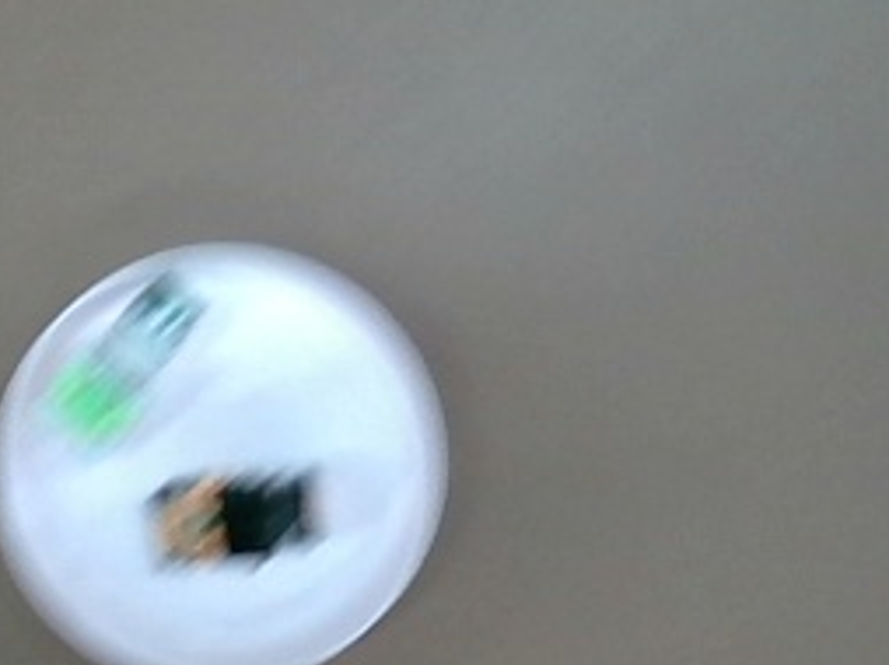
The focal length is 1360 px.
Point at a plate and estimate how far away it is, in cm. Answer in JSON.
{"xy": [334, 393], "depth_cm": 57.2}
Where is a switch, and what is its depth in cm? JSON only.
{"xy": [239, 509], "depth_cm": 58.2}
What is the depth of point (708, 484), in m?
0.581
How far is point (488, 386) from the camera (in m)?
0.574
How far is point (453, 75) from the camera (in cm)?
54.7
